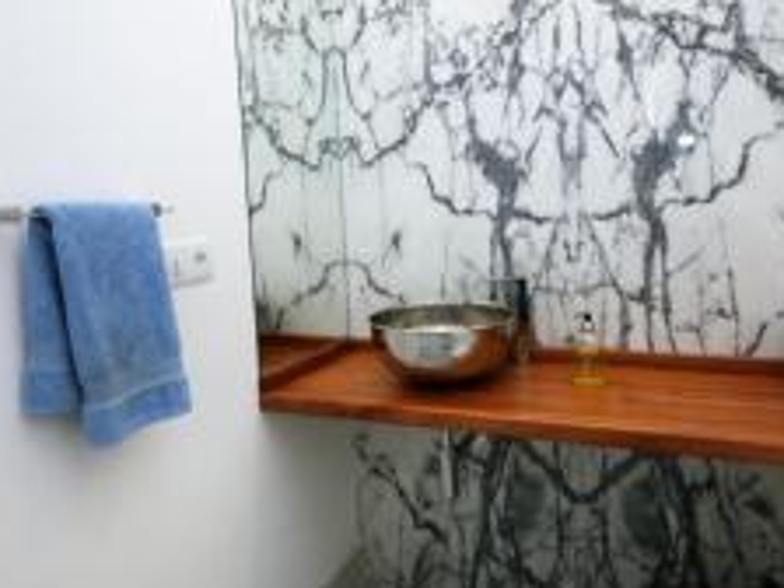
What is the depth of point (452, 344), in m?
1.49
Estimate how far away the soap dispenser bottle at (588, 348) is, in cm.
166.3
